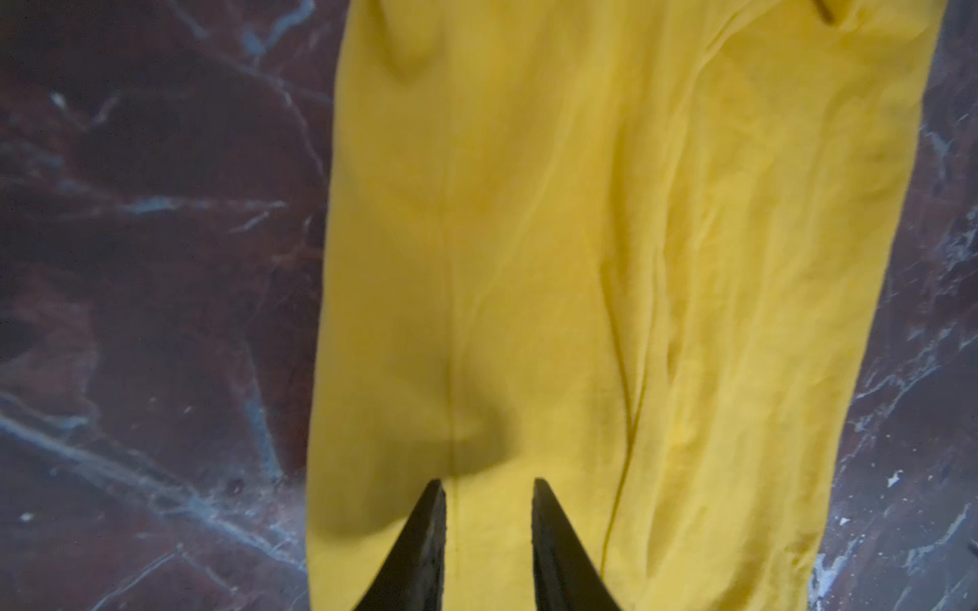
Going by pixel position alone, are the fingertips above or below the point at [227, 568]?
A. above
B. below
A. above
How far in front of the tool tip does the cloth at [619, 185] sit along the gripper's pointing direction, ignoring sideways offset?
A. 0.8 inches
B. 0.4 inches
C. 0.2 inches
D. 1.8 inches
D. 1.8 inches
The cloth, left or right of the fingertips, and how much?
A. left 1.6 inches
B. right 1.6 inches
B. right 1.6 inches
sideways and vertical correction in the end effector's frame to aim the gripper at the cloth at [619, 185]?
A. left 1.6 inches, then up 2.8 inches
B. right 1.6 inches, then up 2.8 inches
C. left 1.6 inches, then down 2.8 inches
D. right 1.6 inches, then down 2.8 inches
B. right 1.6 inches, then up 2.8 inches
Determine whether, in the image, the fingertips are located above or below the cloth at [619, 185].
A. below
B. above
A. below
